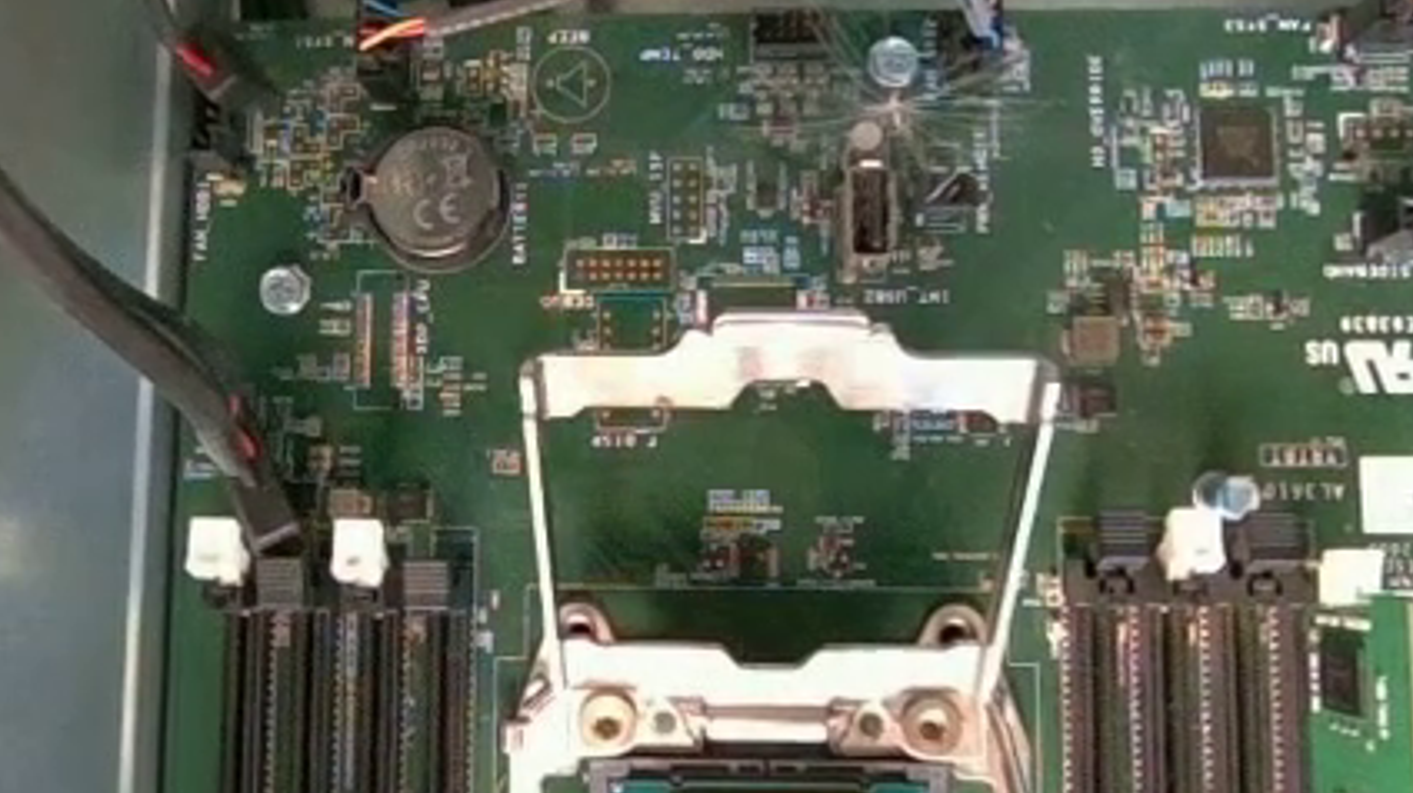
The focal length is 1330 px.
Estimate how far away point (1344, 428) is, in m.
0.196
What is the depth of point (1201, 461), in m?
0.196
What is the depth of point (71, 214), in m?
0.177
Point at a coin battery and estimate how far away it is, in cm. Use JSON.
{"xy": [441, 191], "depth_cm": 20.1}
